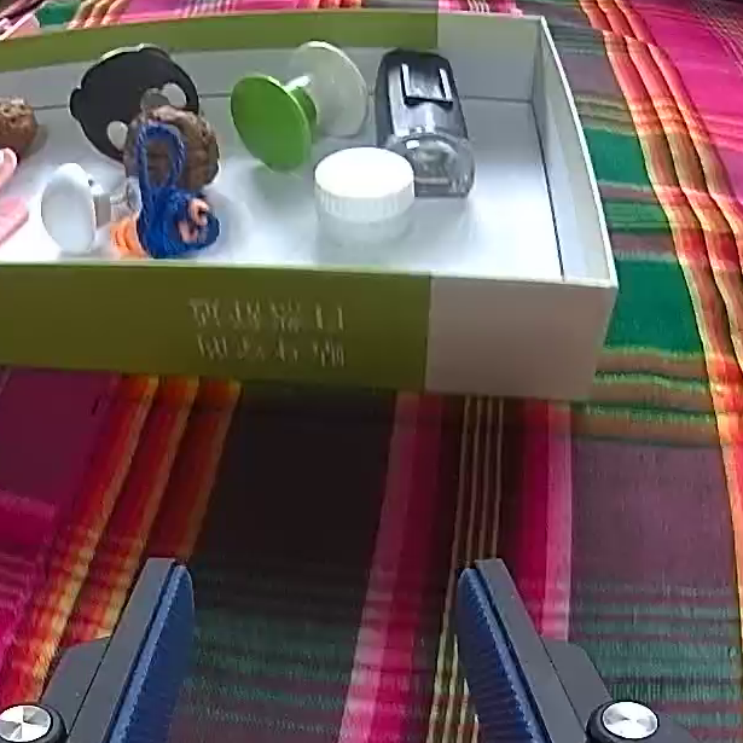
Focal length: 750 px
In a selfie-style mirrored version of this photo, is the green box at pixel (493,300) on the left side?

Yes.

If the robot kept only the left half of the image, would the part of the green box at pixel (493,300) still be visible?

No.

